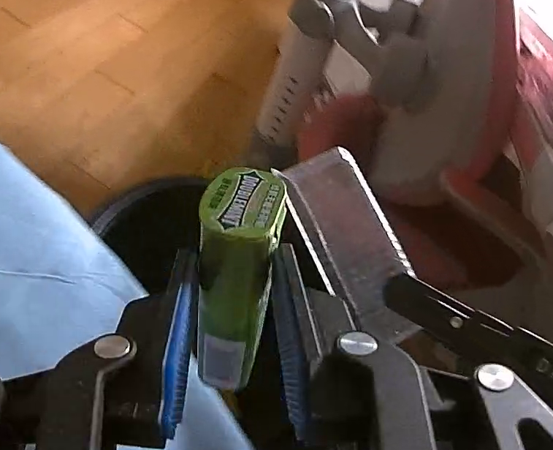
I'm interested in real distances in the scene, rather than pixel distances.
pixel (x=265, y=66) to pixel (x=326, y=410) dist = 156.4 cm
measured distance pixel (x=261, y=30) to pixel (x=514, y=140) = 144.7 cm
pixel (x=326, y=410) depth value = 7.1 cm
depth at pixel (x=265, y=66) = 152.1 cm
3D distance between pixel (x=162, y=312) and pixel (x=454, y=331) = 14.6 cm
